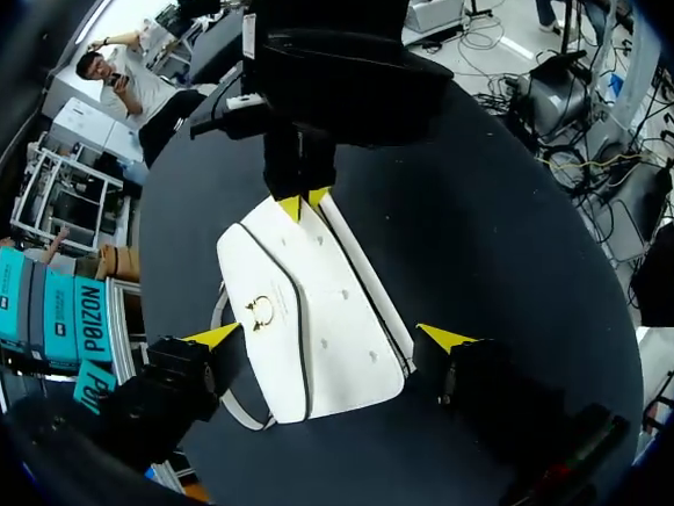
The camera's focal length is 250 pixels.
Q: If you stretched a string from the point at (372,383) straight to the point at (432,44), how long would it be? Use a full sentence.
A: A string stretched from the point at (372,383) to the point at (432,44) would measure 186.2 centimetres.
Q: Pick the farther one: the point at (188,318) or the point at (472,172). Use a full sentence.
A: Between the point at (472,172) and the point at (188,318), the one that lies farther from the camera is the point at (188,318).
Q: In this picture, how far from the camera is the point at (471,305)? Use a full sentence.
A: The camera is separated from the point at (471,305) by 17.6 centimetres.
Q: Is the camera more than 7 centimetres away from the point at (372,383)? Return a boolean.
A: true
Q: How far is the point at (472,172) to the point at (225,199)? Use a full sentence.
A: As the crow flies, the point at (472,172) to the point at (225,199) is 32.3 centimetres.
